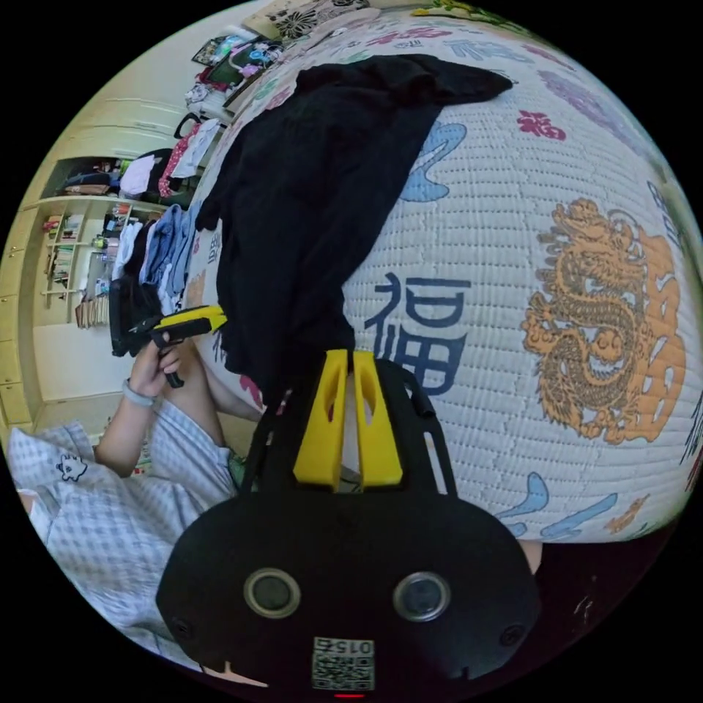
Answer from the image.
Q1. Can you estimate how far the surface at (512, 326) is from the surface at (250, 395)?
A1. 28.5 cm

Q2. Can you estimate how far the surface at (481, 482) is from the surface at (392, 330)?
A2. 11.6 cm

Q3. Can you estimate how far the surface at (292, 207) is from the surface at (211, 485)?
A3. 40.1 cm

Q4. Given 18 cm, is the surface at (211, 485) nearer the camera than that? (Y/N)
A4. N

Q5. Please verify whether the lens is less than 6 cm from the surface at (292, 207). (Y/N)
A5. N

Q6. In this photo, does the surface at (512, 326) lie less than 20 cm from the point the shot was taken from? (Y/N)
A6. Y

Q7. 9 cm: is the surface at (280, 246) farther than that from the camera? (Y/N)
A7. Y

Q8. Compute the depth of the surface at (392, 330) in camera coordinates.
A8. 13.0 cm

